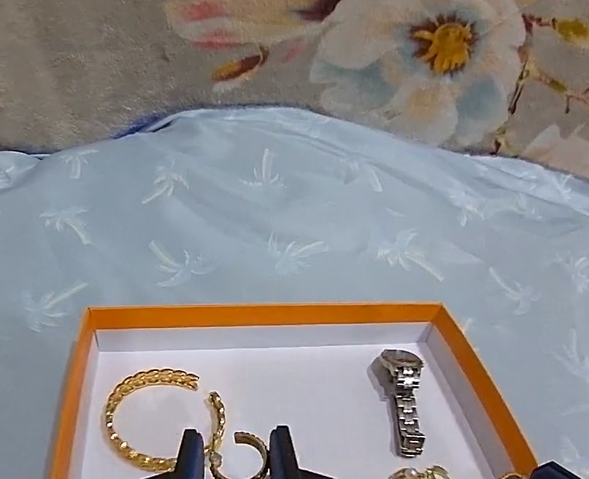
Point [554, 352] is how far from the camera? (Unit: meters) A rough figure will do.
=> approx. 0.28 m
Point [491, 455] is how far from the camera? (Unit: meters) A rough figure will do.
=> approx. 0.20 m
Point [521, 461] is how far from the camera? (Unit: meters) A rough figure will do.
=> approx. 0.18 m
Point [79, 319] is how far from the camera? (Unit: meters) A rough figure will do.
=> approx. 0.24 m
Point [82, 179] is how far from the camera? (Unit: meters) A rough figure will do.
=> approx. 0.36 m
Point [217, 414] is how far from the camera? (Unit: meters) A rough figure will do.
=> approx. 0.20 m
